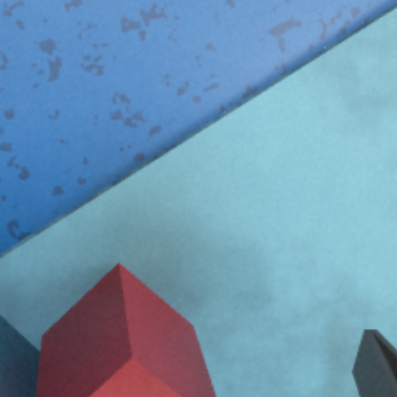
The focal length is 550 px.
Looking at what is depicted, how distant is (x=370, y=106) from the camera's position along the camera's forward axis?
14.9 cm

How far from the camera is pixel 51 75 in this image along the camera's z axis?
0.130 m

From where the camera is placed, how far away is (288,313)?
0.561 feet

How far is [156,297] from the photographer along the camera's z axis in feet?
0.518

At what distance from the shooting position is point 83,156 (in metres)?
0.141

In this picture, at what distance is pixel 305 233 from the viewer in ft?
0.529
